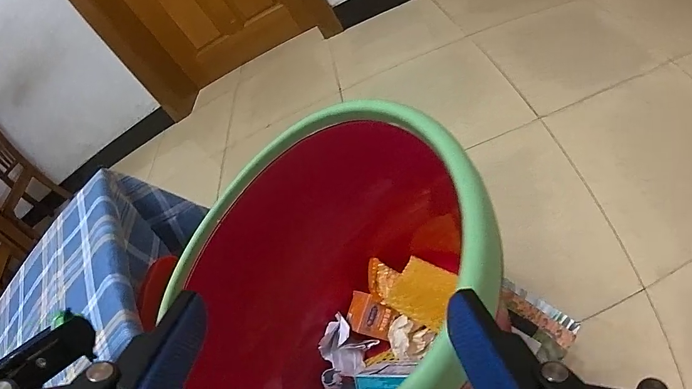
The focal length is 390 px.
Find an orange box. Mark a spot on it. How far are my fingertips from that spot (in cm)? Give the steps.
Where the fingertips would meet: pixel (328, 299), depth: about 12.9 cm
Orange box: pixel (371, 317), depth: about 39.1 cm
Ahead = object depth - fingertip depth = 39.1 - 12.9 = 26.2 cm
Right of the fingertips: about 4.8 cm
Down from the fingertips: about 9.4 cm
Total distance = sqrt(ahead^2 + right^2 + down^2) = sqrt(26.2^2 + 4.8^2 + 9.4^2) = 28.2 cm
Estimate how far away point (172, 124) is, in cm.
191.6
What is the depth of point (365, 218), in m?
0.362
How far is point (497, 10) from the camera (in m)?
1.197
